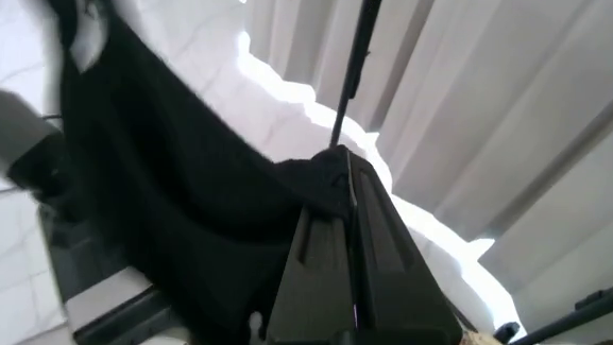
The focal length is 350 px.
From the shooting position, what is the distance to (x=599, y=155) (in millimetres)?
765

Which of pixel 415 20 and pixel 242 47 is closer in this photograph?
pixel 415 20

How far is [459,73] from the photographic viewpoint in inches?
38.07

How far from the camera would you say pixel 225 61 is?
68.05 inches

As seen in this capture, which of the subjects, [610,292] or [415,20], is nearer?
[610,292]

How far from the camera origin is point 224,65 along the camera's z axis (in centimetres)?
171.1

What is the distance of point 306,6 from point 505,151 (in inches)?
35.77

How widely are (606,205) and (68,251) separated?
3.636ft

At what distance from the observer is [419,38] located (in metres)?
1.085

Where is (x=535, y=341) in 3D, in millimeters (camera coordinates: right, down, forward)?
(506, 372, 734)

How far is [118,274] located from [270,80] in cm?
130.2

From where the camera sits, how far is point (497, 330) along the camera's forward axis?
1.035m

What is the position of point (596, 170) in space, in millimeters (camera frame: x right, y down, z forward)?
(679, -5, 778)

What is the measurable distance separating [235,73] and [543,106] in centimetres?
130.3

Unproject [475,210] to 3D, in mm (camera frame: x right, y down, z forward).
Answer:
(555, 125, 1109)

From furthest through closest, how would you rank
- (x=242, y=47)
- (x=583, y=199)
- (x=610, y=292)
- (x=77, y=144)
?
(x=242, y=47) → (x=583, y=199) → (x=610, y=292) → (x=77, y=144)

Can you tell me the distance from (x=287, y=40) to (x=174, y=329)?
131.2cm

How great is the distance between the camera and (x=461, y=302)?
1086mm

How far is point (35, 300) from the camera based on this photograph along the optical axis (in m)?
0.886

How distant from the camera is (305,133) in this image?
1480 mm

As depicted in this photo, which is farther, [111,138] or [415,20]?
[415,20]

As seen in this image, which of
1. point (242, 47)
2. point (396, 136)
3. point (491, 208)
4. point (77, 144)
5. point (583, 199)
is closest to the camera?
point (77, 144)

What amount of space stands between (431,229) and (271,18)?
1.117 m
